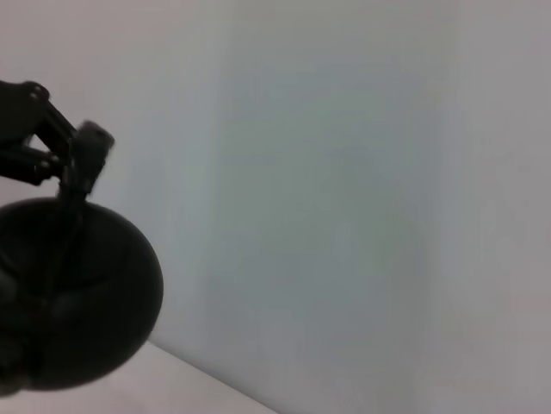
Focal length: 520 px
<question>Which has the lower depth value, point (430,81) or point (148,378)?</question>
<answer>Depth-wise, of point (430,81) and point (148,378), the nearer is point (430,81).</answer>
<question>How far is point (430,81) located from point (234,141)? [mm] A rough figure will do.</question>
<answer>Taking depth into account, point (430,81) and point (234,141) are 219 millimeters apart.</answer>
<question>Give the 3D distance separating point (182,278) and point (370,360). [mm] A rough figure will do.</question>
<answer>The Euclidean distance from point (182,278) to point (370,360) measures 258 millimeters.</answer>
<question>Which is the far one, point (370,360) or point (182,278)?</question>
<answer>Comparing how far point (370,360) and point (182,278) are from the camera, the farther is point (182,278).</answer>
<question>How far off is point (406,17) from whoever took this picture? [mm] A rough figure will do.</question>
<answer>In this image, the depth of point (406,17) is roughly 417 millimeters.</answer>
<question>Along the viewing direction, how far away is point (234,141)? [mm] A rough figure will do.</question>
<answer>The depth at point (234,141) is 549 millimeters.</answer>
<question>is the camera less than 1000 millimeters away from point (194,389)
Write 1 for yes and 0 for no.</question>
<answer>1</answer>
